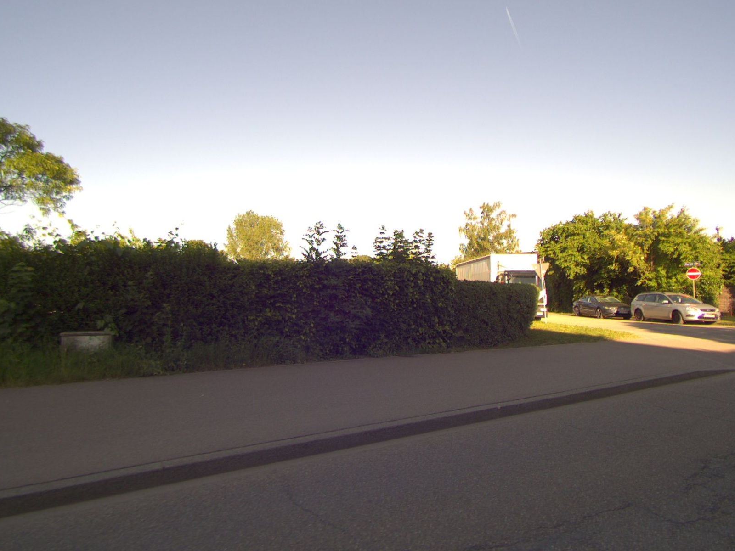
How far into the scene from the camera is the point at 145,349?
25.9 feet

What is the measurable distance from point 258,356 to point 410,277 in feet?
12.8

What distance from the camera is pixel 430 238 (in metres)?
11.0

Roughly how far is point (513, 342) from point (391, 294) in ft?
14.4

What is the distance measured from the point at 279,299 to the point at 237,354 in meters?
1.34

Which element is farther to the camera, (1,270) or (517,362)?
(517,362)

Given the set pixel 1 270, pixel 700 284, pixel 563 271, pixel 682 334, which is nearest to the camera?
pixel 1 270

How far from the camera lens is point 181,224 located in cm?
943

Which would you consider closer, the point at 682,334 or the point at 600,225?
the point at 682,334

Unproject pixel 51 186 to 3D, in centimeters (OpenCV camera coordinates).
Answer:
(-680, -183, 939)

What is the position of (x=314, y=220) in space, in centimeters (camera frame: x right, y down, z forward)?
(-109, -110, 930)

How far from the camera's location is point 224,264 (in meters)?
8.69

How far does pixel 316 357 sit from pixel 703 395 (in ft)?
21.2

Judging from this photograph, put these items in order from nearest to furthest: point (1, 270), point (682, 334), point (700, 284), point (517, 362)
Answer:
1. point (1, 270)
2. point (517, 362)
3. point (682, 334)
4. point (700, 284)

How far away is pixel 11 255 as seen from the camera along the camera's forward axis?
7.53 m

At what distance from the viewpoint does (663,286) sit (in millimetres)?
26713

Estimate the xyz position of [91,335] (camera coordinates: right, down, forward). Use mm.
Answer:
(-4713, 987, 7473)

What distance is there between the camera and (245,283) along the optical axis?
8.71m

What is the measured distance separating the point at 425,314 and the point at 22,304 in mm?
7939

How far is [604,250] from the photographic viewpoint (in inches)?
1196

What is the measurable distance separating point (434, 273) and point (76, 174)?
856cm

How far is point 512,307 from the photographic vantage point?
43.8 ft

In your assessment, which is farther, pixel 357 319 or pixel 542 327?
pixel 542 327
